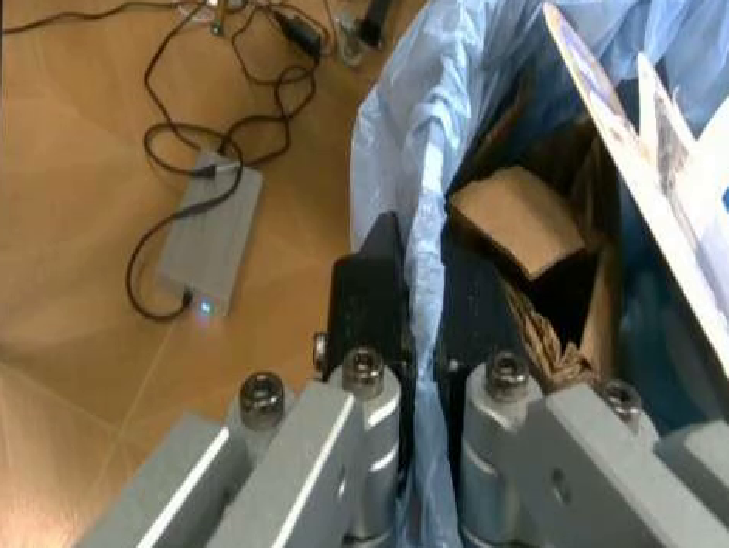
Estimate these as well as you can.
please estimate depth for the spot at pixel 180,240
(Unit: mm) Roughly is fine.
Answer: 923 millimetres.
Camera distance of the spot at pixel 375,51 in mm? Roughly is fine.
Answer: 1460 millimetres.
Depth check: is the spot at pixel 171,143 in front of the spot at pixel 14,344 from the camera's point of view? Answer yes or no.
Answer: No.
Could you estimate how far the spot at pixel 234,229 is from the camera in mm? Roughly is fine.
Answer: 975 millimetres.
What's the distance from my viewpoint to the spot at pixel 331,141 in mm? Roughly is fine.
Answer: 1232 millimetres.
